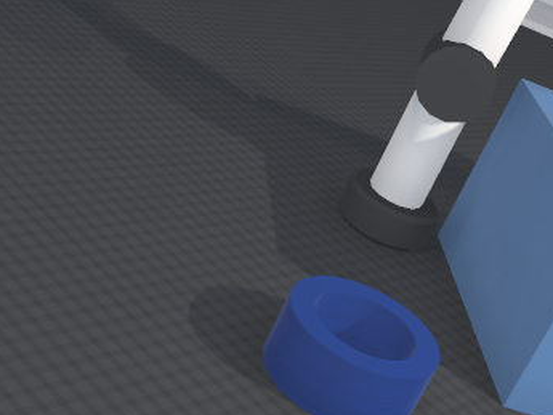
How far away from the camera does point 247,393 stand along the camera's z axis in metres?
0.803

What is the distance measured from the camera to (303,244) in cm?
102.1

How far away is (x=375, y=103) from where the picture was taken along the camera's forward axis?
140.5cm

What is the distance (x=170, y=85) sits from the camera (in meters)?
1.201

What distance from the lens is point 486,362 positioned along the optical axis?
969 millimetres

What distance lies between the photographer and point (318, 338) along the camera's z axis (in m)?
0.799

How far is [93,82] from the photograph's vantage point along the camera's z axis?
1.133 m

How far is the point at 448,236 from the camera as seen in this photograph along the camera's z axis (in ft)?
3.689
